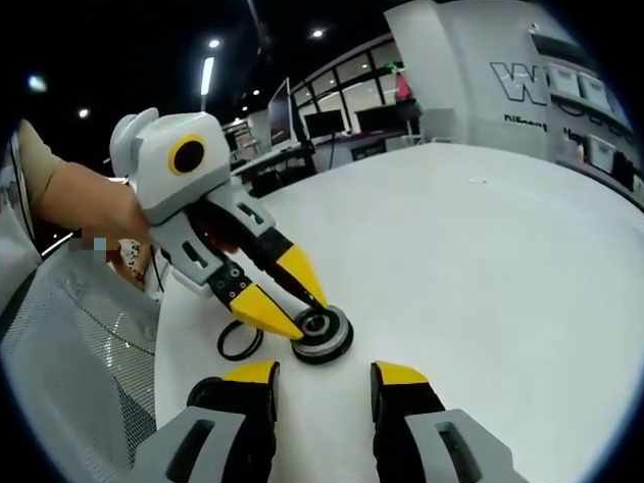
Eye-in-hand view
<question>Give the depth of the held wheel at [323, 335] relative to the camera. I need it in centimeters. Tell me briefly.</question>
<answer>It's about 12.8cm away.</answer>
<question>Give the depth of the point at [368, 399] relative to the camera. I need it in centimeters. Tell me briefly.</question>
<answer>It's about 9.9cm away.</answer>
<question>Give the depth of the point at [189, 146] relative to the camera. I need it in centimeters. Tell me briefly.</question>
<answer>It's about 10.9cm away.</answer>
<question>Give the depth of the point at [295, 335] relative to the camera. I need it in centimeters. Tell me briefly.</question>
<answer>It's about 12.3cm away.</answer>
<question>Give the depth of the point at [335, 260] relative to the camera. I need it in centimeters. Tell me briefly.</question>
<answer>It's about 23.4cm away.</answer>
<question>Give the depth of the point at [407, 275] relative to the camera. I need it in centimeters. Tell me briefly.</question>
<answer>It's about 18.4cm away.</answer>
